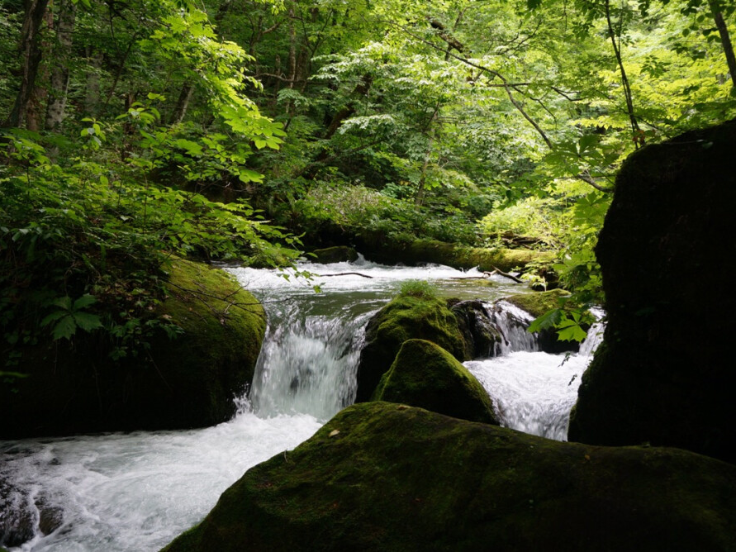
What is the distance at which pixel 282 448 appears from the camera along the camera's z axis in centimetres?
455

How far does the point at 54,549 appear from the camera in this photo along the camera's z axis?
2871 mm

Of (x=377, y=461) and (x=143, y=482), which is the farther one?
(x=143, y=482)

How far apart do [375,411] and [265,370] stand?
11.8 ft

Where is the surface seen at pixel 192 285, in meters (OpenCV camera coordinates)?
(-2.15, 0.12, 5.22)

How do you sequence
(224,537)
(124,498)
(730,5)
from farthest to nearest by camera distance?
(124,498), (730,5), (224,537)

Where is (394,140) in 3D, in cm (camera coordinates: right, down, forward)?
(77, -401, 1280)

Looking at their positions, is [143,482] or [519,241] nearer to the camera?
[143,482]

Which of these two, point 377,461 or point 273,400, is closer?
point 377,461

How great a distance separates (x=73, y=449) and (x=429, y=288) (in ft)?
15.1

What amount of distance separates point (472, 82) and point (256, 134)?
7729 mm

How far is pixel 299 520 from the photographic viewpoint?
1932mm

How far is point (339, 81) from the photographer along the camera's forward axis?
530 inches

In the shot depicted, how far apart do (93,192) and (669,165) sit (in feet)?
16.1

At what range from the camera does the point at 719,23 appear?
2754mm

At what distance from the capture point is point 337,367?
229 inches

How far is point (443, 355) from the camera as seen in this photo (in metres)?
4.34

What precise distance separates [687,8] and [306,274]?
3523 mm

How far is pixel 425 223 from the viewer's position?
13909 mm

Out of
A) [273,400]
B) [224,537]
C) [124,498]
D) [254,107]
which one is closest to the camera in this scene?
[224,537]

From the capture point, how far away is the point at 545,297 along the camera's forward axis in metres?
7.23

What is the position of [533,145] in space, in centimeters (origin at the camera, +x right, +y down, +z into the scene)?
(399, -315, 1060)

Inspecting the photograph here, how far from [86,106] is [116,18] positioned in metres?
4.76
